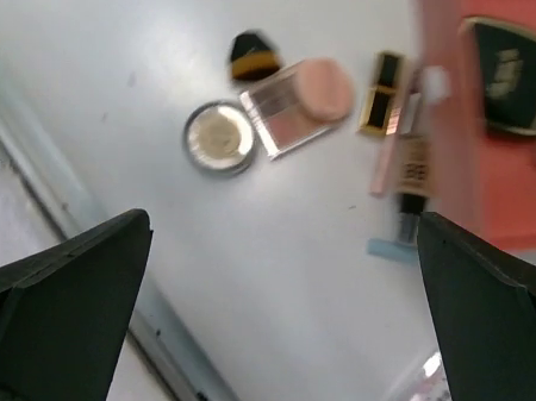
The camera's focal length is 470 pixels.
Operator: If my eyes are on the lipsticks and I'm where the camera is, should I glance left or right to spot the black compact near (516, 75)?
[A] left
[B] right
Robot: B
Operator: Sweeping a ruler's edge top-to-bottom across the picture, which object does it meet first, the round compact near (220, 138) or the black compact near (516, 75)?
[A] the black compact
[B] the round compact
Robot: A
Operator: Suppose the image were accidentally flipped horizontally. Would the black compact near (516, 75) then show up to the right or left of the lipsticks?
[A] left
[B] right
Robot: A
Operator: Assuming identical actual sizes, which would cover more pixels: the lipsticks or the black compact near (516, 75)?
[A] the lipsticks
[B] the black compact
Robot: B
